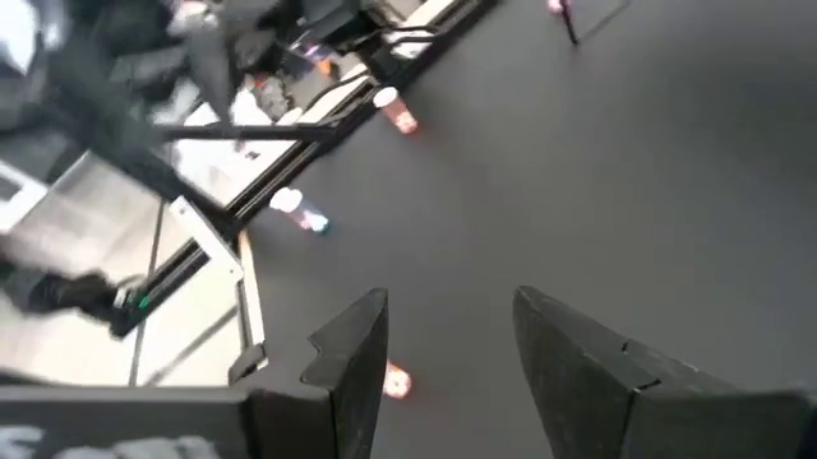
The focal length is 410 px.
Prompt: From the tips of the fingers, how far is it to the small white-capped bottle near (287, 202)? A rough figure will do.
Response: That's about 0.43 m.

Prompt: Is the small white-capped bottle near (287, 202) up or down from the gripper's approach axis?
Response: The gripper should go down.

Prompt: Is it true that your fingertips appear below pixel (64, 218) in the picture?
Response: Yes.

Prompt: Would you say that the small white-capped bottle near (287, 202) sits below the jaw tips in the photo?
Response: No.

